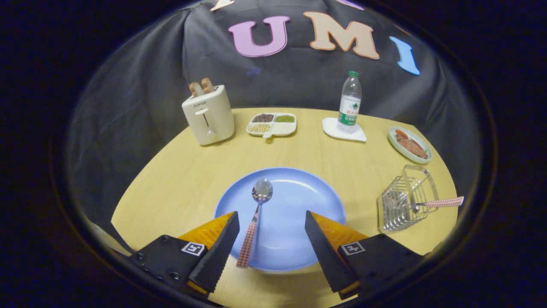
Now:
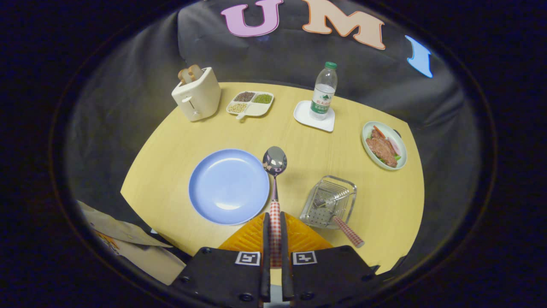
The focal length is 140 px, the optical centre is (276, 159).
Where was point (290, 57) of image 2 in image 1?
[301, 78]
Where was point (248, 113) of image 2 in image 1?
[275, 132]
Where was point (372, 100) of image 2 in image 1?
[380, 111]
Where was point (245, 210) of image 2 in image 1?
hidden
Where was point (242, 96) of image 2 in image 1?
[260, 118]
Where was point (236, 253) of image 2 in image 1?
on the gripper
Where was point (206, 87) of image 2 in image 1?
[222, 103]
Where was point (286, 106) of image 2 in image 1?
[311, 125]
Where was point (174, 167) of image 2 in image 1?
[184, 198]
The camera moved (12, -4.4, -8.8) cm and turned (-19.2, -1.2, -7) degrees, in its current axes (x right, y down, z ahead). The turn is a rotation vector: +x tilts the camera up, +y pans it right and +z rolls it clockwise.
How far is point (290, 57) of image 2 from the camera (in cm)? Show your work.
In image 1: (301, 78)
Lens distortion: too large to triangulate
Depth by eye ≈ 45.1 cm
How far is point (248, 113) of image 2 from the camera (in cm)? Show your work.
In image 1: (275, 132)
Lens distortion: too large to triangulate
Depth by eye ≈ 45.7 cm
